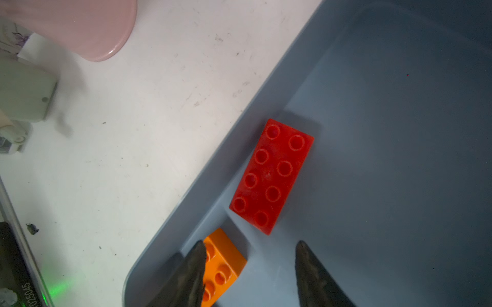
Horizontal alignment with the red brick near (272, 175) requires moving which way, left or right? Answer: Right
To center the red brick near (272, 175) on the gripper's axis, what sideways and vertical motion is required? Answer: Right 0.6 in, up 1.0 in
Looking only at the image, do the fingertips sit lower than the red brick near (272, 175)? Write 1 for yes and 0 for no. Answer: 1
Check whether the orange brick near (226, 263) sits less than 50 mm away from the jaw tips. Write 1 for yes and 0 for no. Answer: 1
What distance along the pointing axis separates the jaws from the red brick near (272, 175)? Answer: 1.2 in
